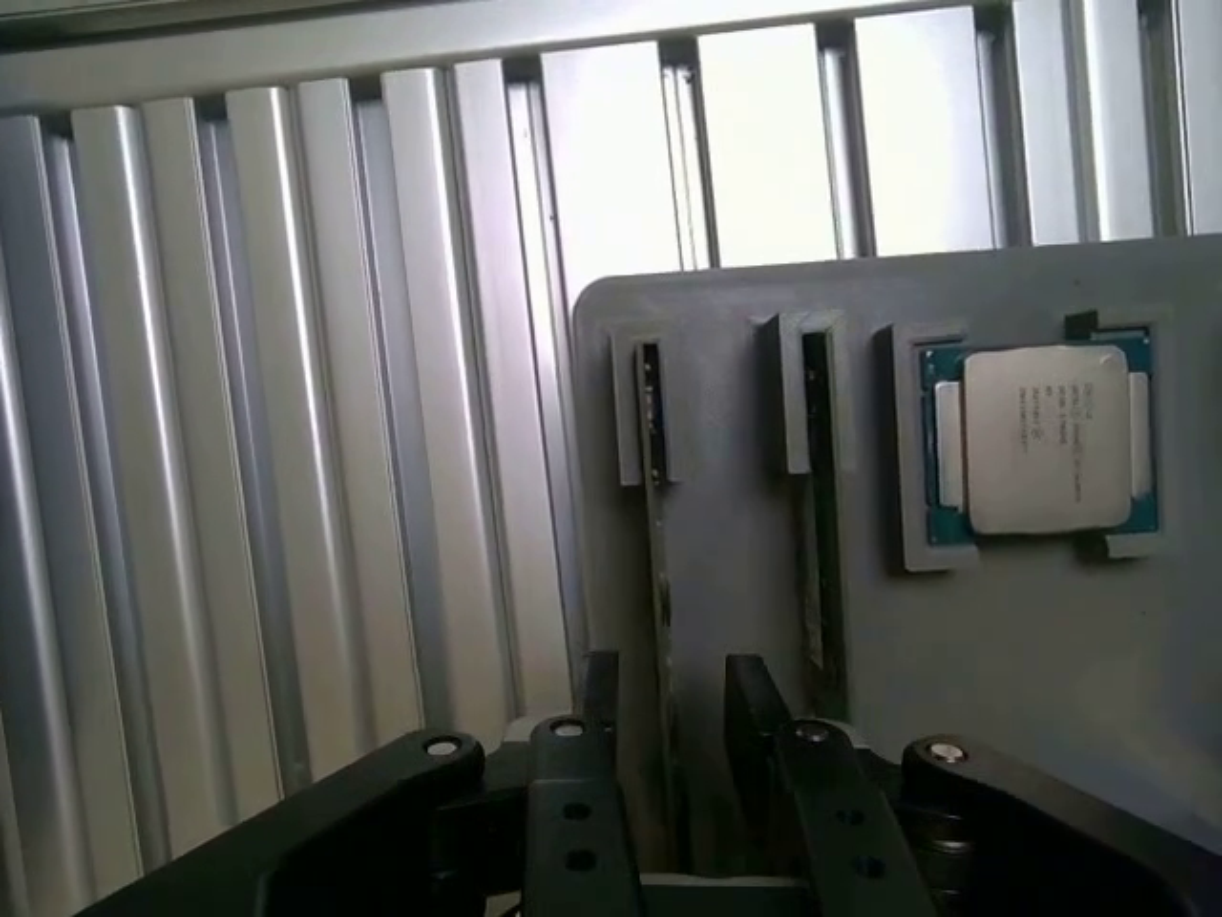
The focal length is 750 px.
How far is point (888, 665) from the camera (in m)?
0.186
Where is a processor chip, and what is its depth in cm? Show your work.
Location: (1045, 409)
Opposite edges: (1043, 348), (1051, 531)
Size in the image = √((1051 - 1043)² + (531 - 348)²) = 183 px
Physical size ≈ 4.2 cm
Distance = focal length · physical size / size in the image = 750 · 4.2 / 183 = 17.2 cm
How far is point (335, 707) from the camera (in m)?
0.197
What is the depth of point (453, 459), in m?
0.195
